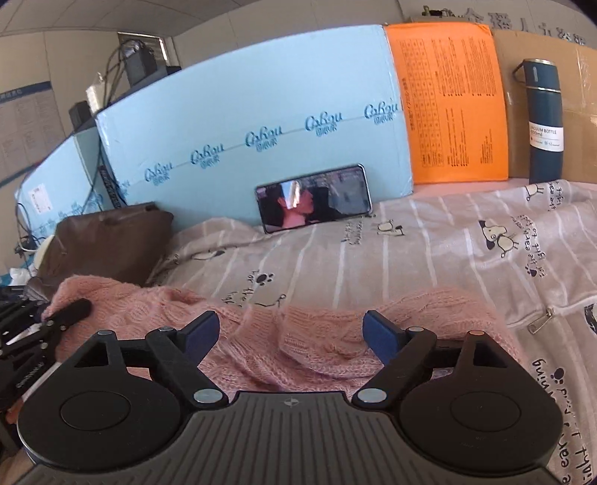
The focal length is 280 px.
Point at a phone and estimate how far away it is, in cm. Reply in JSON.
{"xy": [336, 194], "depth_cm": 38.8}
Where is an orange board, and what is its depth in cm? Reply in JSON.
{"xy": [446, 64], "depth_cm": 32.1}
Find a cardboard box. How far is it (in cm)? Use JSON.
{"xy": [291, 106], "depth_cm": 34.8}
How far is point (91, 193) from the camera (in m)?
0.421
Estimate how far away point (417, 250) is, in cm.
26.5
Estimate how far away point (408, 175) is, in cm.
39.8
